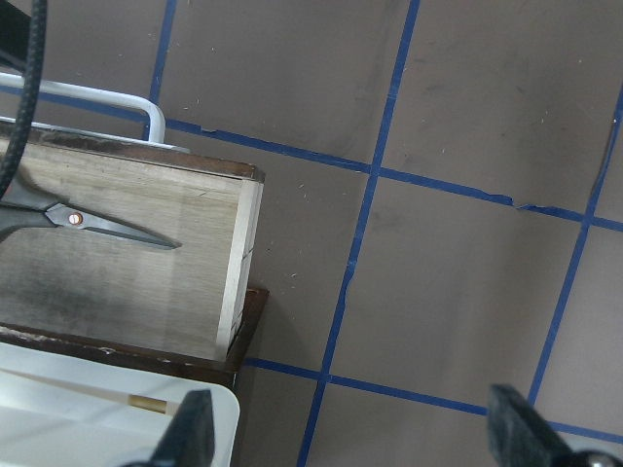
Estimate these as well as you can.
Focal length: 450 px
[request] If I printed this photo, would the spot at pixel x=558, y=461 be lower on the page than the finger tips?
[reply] Yes
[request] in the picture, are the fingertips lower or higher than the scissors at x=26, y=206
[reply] Lower
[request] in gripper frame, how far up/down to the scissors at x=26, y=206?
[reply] Up 6.0 cm
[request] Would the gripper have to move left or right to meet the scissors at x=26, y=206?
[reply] Left
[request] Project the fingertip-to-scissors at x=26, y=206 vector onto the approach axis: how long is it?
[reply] 17.7 cm
